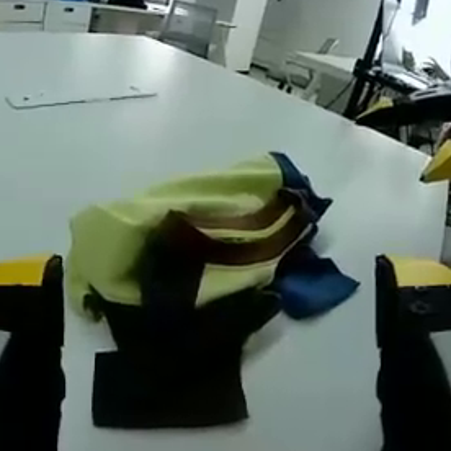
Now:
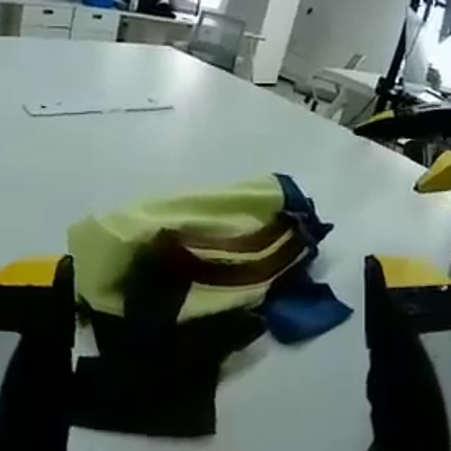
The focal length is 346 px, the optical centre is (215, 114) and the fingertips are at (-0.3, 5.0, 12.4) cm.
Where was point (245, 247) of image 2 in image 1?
[252, 225]
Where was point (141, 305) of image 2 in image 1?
[157, 291]
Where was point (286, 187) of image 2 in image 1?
[283, 165]
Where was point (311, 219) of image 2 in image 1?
[310, 196]
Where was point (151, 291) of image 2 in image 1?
[165, 276]
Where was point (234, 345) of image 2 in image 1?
[252, 326]
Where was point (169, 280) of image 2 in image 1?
[182, 263]
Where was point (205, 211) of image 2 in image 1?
[209, 192]
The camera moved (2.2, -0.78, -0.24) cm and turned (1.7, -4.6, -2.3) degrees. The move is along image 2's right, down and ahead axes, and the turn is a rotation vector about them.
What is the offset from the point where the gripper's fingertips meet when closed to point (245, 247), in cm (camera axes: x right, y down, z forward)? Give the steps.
In image 1: (252, 225)
Lens distortion: small
Corrected for the turn = (252, 225) rotated by (-1.7, 4.6, 2.3) degrees = (276, 240)
Disparity in x = 276 - 245 = 31 px
Pixels from centre = 276 - 215 = 61 px
Depth = (focal length · move right - pixels from centre · move ahead) / disparity = (346 · 2.2 - 61 · (-0.24)) / 31 = (761.2 - (-14.64)) / 31 = 775.84 / 31 = 25.0 cm
Right of the camera ≈ 2.3 cm
Down from the camera ≈ 10.2 cm
From the fingertips = (right, down, depth) - fingertips = (2.3, 10.2, 25.0) - (-0.3, 5.0, 12.4) = (2.6, 5.2, 12.6) cm
Between the fingers? no
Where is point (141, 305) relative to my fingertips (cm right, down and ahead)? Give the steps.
In image 1: (157, 291)
Lens distortion: too large to triangulate
Depth by eye ≈ 19.2 cm
Right of the camera ≈ -4.7 cm
Down from the camera ≈ 12.2 cm
From the fingertips = (right, down, depth) - fingertips = (-4.7, 12.2, 19.2) - (-0.3, 5.0, 12.4) = (-4.4, 7.2, 6.8) cm
Between the fingers? no
